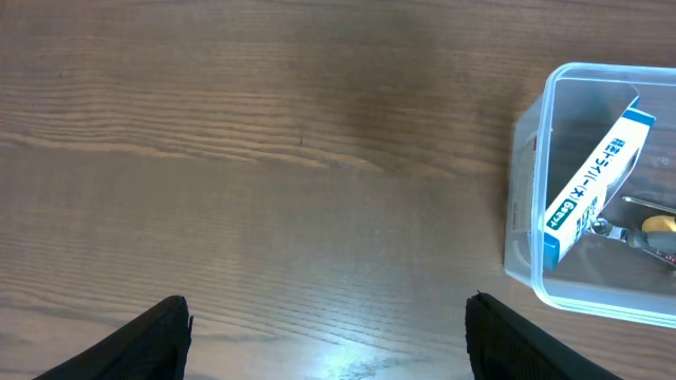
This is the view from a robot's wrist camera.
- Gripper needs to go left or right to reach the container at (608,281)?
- Right
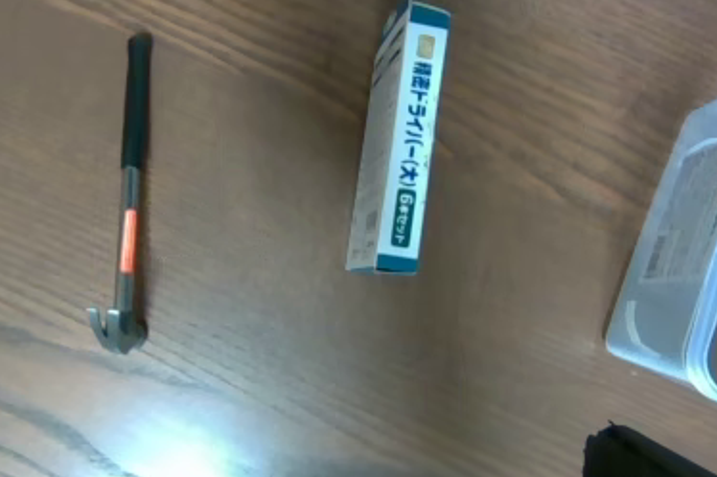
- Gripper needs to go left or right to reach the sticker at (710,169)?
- Right
